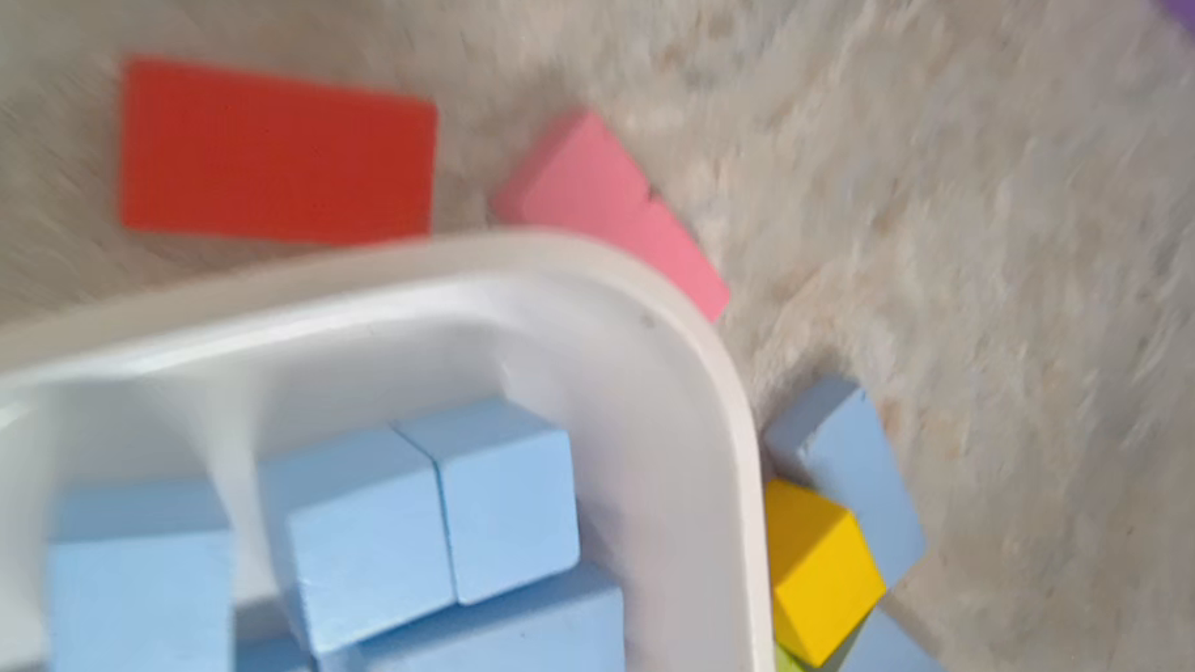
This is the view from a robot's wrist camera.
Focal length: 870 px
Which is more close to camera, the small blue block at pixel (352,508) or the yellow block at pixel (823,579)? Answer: the small blue block
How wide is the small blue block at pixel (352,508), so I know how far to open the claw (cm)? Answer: 3.2 centimetres
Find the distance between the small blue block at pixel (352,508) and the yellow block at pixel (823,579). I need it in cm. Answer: 13.0 centimetres
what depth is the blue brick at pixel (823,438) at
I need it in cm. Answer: 23.4 centimetres
